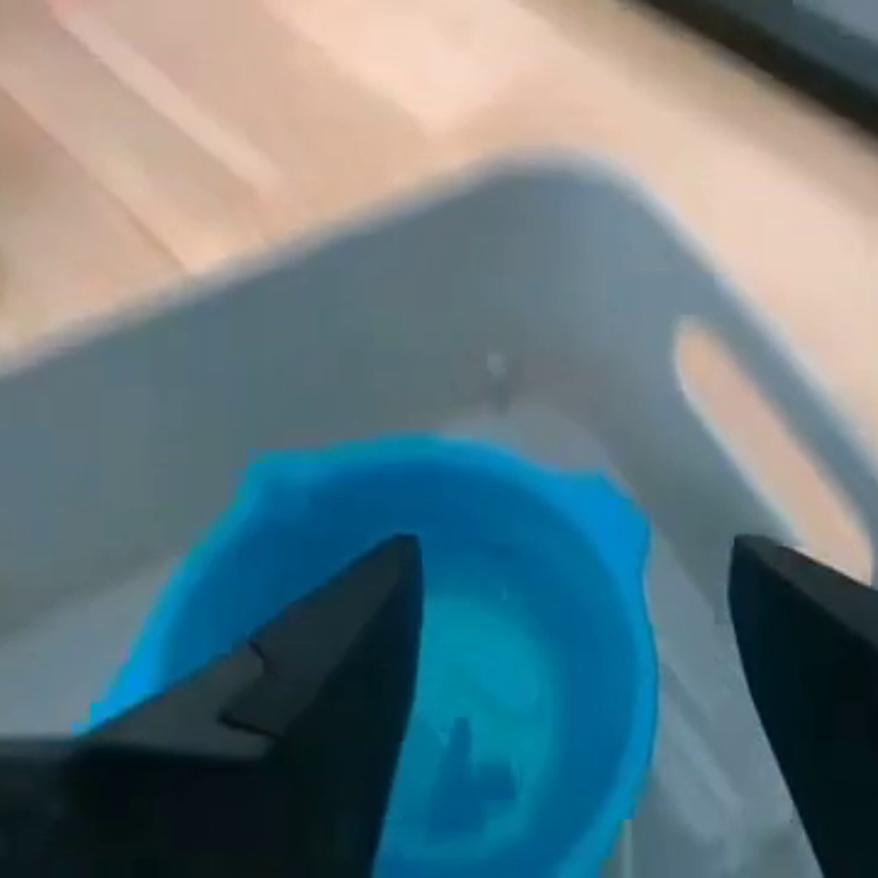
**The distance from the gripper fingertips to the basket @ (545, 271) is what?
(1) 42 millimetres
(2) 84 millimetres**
2

